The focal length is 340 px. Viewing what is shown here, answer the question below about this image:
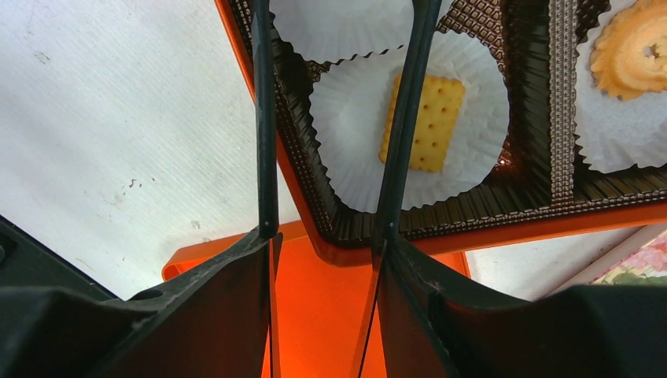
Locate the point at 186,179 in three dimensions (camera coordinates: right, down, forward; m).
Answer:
(-0.091, -0.005, 0.216)

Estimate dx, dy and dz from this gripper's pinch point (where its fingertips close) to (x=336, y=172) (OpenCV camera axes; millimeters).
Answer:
(6, -26, 24)

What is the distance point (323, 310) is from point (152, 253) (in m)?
0.13

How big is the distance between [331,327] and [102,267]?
18.5 cm

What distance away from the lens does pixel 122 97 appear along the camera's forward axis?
19.4cm

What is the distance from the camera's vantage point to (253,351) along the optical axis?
0.339ft

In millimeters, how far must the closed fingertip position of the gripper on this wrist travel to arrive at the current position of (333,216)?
18

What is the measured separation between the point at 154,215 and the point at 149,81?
92 millimetres

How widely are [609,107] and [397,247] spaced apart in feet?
0.43

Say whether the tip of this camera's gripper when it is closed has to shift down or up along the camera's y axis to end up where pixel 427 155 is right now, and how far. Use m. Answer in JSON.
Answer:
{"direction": "up", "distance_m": 0.035}

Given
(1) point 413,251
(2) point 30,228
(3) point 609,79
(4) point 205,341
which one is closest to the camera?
(4) point 205,341

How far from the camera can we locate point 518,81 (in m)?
0.15

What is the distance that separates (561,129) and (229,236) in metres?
0.20

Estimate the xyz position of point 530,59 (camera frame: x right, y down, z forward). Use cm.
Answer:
(7.8, -5.0, 13.2)

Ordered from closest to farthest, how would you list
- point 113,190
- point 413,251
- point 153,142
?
point 413,251 → point 153,142 → point 113,190

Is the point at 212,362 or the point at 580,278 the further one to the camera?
the point at 580,278

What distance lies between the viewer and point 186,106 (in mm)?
192

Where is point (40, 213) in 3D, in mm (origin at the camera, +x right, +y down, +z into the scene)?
(-211, 18, 245)

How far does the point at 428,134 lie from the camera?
169mm

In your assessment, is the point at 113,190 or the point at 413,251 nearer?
the point at 413,251

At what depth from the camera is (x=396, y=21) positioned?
0.15m

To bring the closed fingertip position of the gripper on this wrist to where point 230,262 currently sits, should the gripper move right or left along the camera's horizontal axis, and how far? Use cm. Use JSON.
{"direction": "left", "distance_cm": 2.5}

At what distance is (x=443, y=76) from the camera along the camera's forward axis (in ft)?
0.52

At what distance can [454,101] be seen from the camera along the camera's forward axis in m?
0.16

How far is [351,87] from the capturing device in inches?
6.62

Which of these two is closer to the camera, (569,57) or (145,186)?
(569,57)

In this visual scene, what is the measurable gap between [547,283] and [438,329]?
20.1 centimetres
